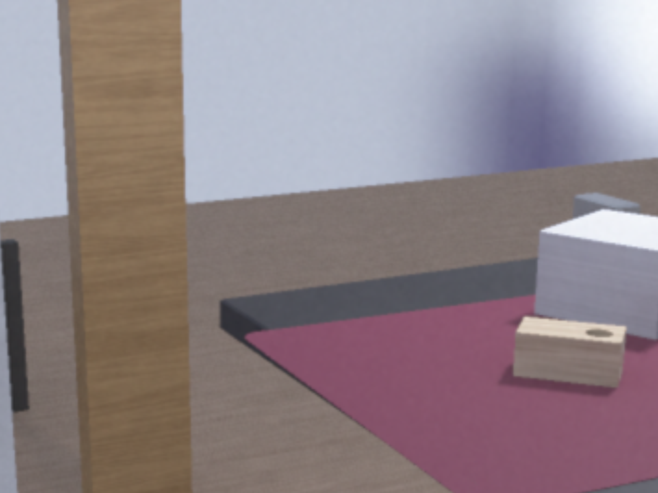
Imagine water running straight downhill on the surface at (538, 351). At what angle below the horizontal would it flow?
90 deg.

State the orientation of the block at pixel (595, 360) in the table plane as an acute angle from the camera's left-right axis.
17 deg.

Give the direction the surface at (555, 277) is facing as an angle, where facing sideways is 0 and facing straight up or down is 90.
0 deg.

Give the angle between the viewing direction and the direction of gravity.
76 deg.

